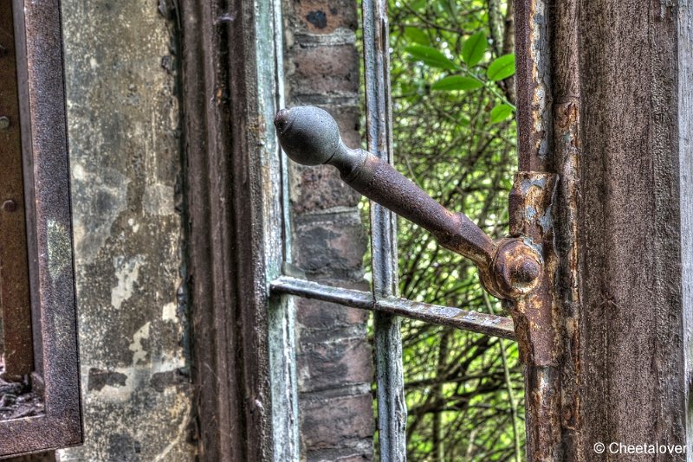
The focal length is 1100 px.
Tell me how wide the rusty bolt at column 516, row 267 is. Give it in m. 0.027
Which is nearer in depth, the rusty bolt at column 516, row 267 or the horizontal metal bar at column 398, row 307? rusty bolt
